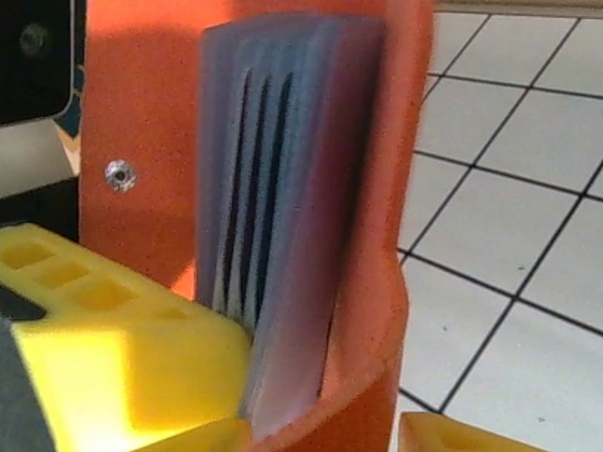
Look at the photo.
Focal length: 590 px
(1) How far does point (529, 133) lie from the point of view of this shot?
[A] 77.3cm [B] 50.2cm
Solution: B
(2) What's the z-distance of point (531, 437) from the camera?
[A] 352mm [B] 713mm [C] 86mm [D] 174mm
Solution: A
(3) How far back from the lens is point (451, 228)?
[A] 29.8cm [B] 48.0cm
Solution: B
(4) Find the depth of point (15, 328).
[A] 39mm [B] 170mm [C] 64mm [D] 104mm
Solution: D
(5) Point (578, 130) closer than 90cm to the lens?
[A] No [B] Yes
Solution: B
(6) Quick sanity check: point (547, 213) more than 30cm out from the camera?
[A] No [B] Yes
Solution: B
